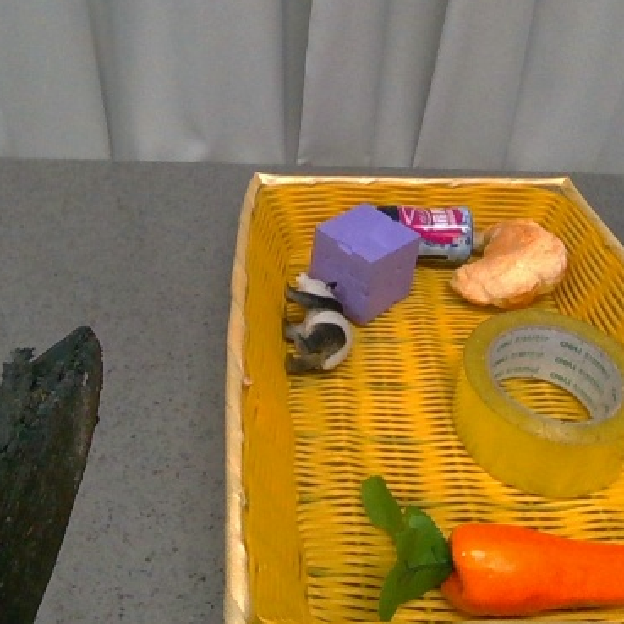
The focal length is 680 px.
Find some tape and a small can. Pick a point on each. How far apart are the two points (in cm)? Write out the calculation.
Tape: pixel (555, 457), depth ≈ 37.0 cm
Small can: pixel (445, 229), depth ≈ 54.5 cm
Offset in the image plane ≈ 12.9 cm
Depth offset = 54.5 - 37.0 = 17.5 cm
Straight-line distance = √(offset in the image plane² + depth offset²) = √(12.9² + 17.5²) = 21.7 cm
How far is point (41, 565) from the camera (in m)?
0.08
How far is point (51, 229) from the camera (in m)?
0.60
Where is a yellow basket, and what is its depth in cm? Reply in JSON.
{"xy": [306, 557], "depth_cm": 34.6}
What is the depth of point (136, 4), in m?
0.64
